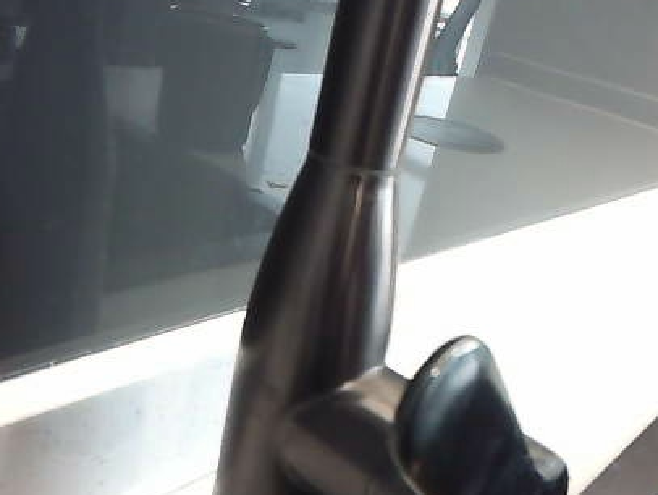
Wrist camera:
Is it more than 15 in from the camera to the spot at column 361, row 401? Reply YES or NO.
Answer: NO.
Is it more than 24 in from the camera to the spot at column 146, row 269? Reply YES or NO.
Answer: NO.
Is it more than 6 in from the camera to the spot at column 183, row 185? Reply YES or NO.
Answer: YES.
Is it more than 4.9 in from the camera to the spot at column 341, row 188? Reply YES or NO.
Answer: YES.
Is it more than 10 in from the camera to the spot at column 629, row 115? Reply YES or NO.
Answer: YES.
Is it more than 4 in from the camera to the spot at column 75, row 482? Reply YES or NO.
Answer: YES.
